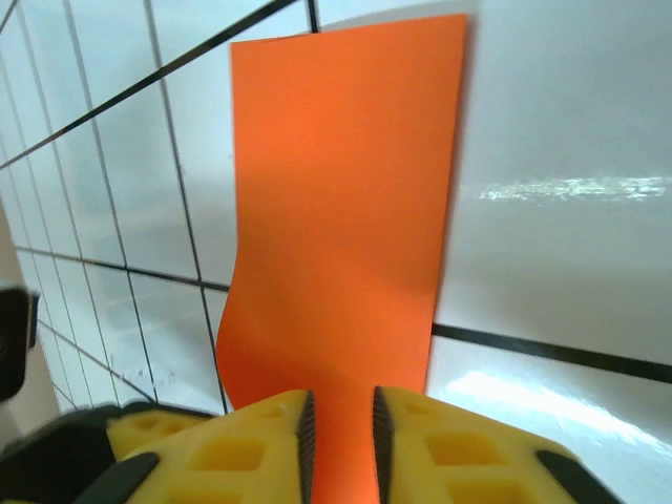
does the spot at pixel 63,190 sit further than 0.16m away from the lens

Yes.

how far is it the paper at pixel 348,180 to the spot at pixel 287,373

0.088m.

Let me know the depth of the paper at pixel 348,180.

0.126m.

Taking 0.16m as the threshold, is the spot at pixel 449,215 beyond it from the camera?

No.

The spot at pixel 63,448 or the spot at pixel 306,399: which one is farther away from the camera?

The spot at pixel 63,448.

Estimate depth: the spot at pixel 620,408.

0.089m.

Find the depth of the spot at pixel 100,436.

0.158m.

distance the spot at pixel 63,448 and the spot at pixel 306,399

0.134m.

